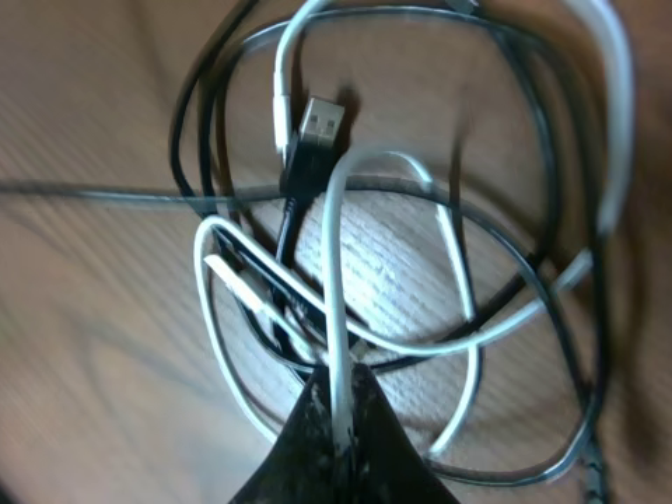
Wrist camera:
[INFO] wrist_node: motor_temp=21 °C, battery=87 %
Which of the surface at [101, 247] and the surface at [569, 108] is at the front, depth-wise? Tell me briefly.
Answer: The surface at [569, 108] is closer.
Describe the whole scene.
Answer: A tangle of black and white cables lies on a brown wood-grain surface. Dark gripper fingers reach in from the bottom edge, and a white cable arches up close to the camera. Parts of the picture are blurry.
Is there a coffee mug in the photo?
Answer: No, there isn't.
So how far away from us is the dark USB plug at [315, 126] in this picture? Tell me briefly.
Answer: That's 156 mm.
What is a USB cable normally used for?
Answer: It is used to charge devices or transfer data between them.
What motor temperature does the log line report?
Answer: The log line reports a motor temperature of 21 °C.
